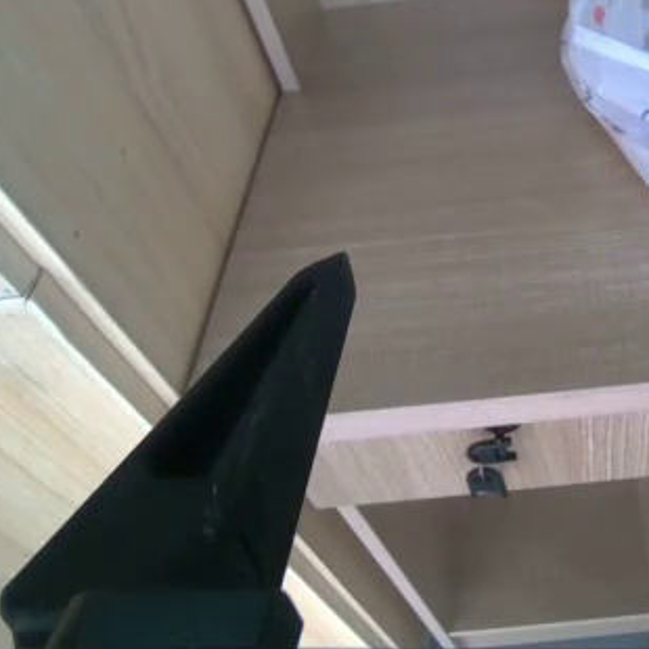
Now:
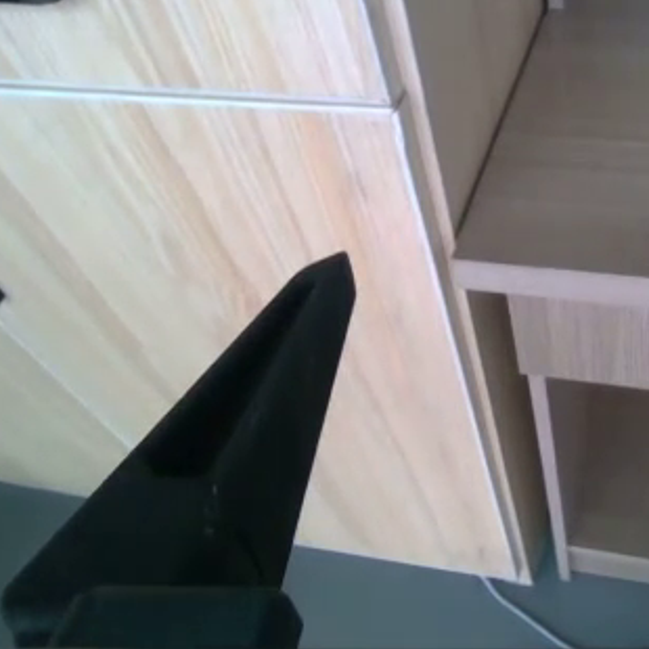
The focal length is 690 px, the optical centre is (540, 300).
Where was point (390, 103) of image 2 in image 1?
[18, 292]
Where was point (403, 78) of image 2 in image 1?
[32, 256]
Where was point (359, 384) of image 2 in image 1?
hidden
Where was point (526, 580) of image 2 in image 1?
out of view
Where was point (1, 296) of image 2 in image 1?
out of view
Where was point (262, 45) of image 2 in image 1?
out of view
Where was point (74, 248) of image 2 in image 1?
out of view
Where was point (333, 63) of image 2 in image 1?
out of view
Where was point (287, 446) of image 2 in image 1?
on the gripper
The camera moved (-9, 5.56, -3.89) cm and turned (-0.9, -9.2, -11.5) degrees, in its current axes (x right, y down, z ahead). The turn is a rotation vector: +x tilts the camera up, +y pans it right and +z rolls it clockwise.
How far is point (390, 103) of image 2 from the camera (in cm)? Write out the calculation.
Same point in image 1: (18, 292)
Lens distortion: too large to triangulate
Depth by eye ≈ 36.2 cm
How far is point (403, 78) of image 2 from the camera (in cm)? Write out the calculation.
Same point in image 1: (32, 256)
Lens distortion: too large to triangulate
Depth by eye ≈ 36.8 cm
